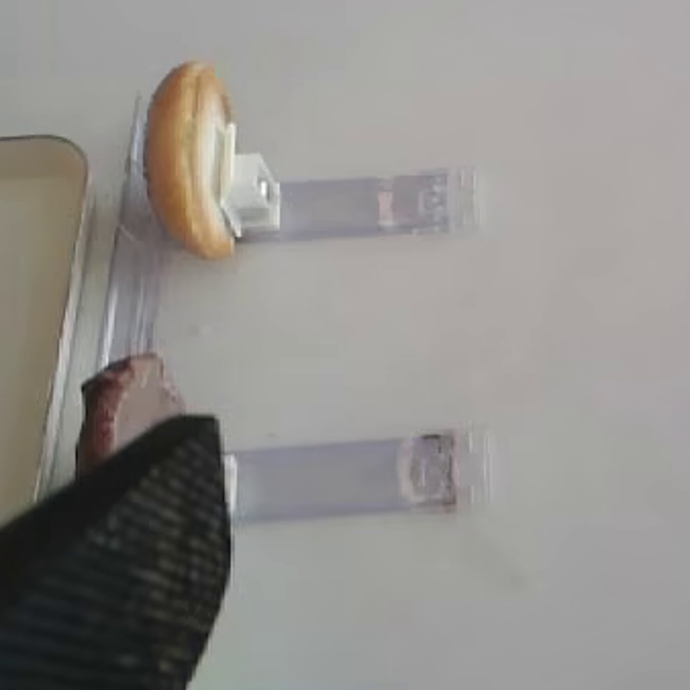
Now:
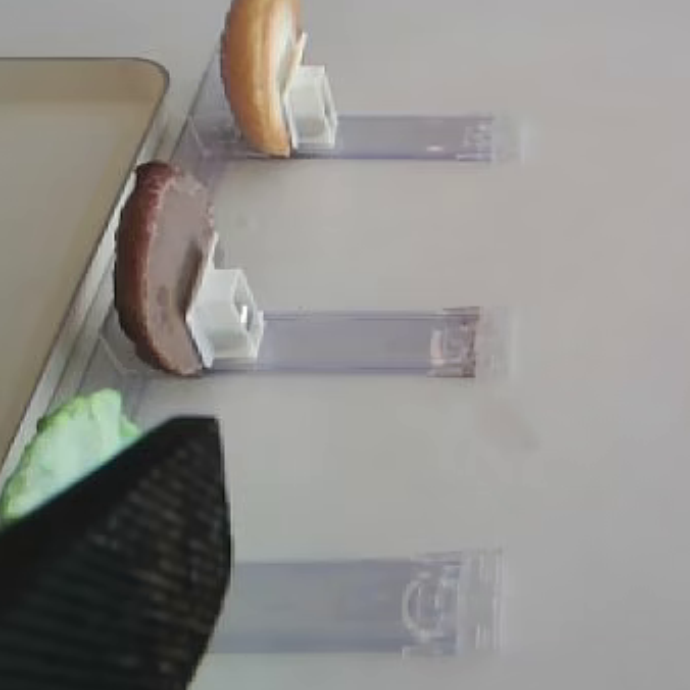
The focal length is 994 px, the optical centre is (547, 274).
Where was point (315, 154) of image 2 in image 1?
[261, 238]
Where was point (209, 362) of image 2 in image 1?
hidden
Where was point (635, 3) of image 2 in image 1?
out of view
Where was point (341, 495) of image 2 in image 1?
[340, 660]
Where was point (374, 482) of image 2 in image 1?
[370, 643]
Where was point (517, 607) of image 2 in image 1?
out of view
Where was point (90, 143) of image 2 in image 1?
[16, 237]
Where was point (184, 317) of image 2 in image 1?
hidden
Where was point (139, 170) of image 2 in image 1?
[89, 394]
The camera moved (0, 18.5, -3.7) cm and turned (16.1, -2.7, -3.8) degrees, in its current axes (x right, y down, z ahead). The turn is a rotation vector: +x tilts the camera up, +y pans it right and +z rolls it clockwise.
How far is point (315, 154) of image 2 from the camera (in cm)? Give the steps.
Same point in image 1: (261, 238)
Lens distortion: small
With the camera's turn undone = (261, 238) rotated by (-16.1, 2.7, 3.8) degrees = (298, 503)
Parallax in y = 503 - 154 = 349 px
Pixels from centre = 503 - 274 = 229 px
Depth = (focal length × move down - pixels from centre × move ahead) / parallax = (994 × 18.5 - 229 × (-3.7)) / 349 = (18389 - (-847.3)) / 349 = 19236.3 / 349 = 55.1 cm
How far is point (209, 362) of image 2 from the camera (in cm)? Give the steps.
Same point in image 1: hidden, so can't triangulate
Estimated depth ≈ 44.9 cm
